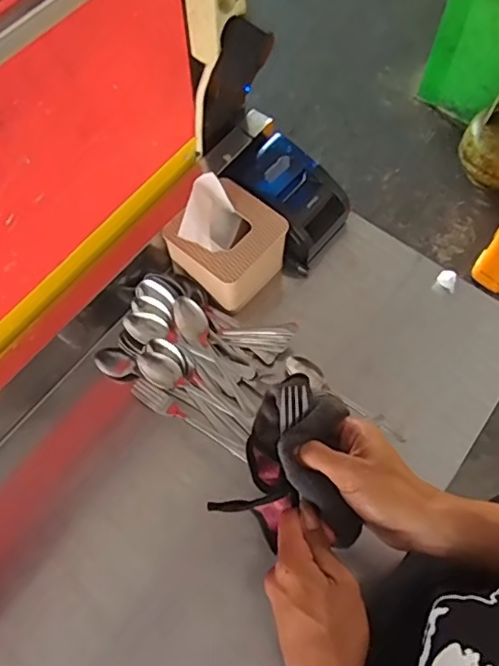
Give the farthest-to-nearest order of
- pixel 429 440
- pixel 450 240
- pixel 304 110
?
1. pixel 304 110
2. pixel 450 240
3. pixel 429 440

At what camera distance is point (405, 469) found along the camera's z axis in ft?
1.380

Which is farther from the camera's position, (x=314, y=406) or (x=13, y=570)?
(x=13, y=570)

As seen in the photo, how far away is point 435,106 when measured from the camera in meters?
2.119

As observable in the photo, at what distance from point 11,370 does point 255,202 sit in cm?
37.1

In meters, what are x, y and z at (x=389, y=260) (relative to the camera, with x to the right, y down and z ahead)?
(0.209, -0.108, 0.810)

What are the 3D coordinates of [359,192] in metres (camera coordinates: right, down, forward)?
(0.398, -0.505, 1.951)

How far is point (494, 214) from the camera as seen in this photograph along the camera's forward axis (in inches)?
73.87

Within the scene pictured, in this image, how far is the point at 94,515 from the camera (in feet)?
2.183

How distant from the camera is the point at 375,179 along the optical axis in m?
1.960

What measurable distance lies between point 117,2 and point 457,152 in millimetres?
1688

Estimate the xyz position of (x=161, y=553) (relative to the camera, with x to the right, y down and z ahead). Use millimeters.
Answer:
(-101, 257, 646)

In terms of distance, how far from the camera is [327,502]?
42.2 centimetres

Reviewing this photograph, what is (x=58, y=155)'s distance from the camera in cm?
56.8

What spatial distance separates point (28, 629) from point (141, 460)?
0.220 meters

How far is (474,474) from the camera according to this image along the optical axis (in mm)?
1546

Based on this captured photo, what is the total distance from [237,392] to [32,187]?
33.8cm

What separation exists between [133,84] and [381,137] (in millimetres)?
1603

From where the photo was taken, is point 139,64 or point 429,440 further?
point 429,440

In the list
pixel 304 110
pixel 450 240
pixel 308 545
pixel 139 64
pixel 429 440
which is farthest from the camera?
pixel 304 110

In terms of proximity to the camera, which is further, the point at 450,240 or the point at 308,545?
the point at 450,240

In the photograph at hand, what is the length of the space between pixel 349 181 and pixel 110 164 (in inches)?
57.74

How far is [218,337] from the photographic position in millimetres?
735
